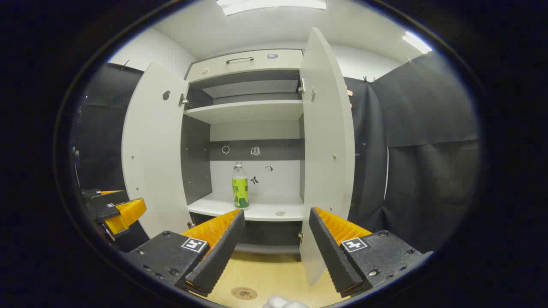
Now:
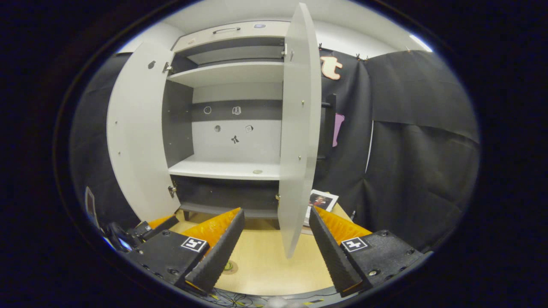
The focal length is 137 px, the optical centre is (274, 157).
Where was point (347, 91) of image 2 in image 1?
[361, 120]
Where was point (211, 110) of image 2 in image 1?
[229, 149]
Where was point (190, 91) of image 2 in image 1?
[207, 128]
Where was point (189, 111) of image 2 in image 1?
[207, 149]
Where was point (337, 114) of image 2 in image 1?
[355, 147]
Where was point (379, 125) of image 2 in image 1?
[394, 151]
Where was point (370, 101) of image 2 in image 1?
[383, 127]
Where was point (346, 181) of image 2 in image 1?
[365, 212]
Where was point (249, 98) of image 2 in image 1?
[267, 137]
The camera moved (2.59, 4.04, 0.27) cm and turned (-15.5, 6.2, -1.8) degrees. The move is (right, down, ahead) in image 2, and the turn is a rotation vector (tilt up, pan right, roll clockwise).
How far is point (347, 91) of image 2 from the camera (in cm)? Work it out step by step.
Match in image 1: (361, 120)
Lens distortion: too large to triangulate
Depth by eye ≈ 82.1 cm
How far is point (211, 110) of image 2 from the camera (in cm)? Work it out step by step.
Match in image 1: (229, 149)
Lens distortion: too large to triangulate
Depth by eye ≈ 59.7 cm
